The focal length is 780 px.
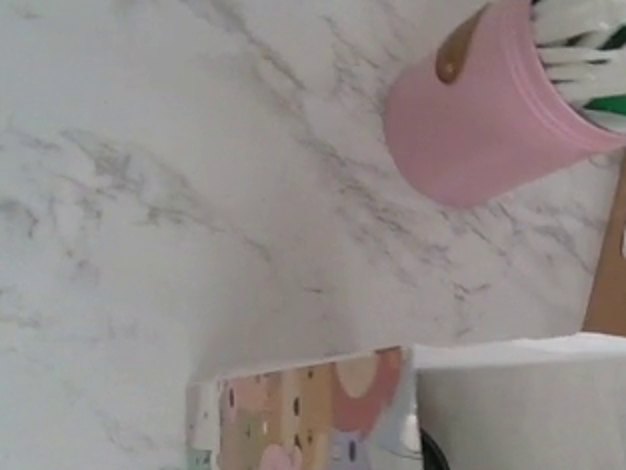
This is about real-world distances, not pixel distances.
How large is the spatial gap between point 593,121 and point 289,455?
0.24m

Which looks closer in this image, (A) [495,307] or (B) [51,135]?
(B) [51,135]

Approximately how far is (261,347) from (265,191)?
0.310ft

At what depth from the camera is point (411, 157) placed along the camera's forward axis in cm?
50.5

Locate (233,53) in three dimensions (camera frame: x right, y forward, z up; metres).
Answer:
(-0.048, 0.492, 0.110)

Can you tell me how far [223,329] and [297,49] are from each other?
18.6cm

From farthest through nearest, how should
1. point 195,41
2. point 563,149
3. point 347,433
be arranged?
point 195,41 > point 563,149 > point 347,433

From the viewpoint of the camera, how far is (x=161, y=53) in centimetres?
47.5

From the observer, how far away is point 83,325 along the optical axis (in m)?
0.43

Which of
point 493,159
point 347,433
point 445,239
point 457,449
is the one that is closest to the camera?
point 347,433

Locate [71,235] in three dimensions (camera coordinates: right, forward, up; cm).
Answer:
(-12.8, 43.4, -0.1)

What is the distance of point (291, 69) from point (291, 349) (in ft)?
0.58

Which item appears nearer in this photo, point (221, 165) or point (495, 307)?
point (221, 165)

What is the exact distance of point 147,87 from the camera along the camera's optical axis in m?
0.47

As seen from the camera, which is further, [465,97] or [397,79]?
[397,79]

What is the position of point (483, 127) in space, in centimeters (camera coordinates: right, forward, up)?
(9.6, 43.7, 6.1)

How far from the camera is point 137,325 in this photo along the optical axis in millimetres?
437

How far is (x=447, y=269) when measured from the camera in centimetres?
52.1

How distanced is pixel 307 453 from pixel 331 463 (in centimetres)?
2.2

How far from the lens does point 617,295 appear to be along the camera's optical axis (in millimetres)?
538

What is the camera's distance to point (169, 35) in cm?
47.9

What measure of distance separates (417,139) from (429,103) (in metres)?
0.03

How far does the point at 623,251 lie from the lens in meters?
0.55
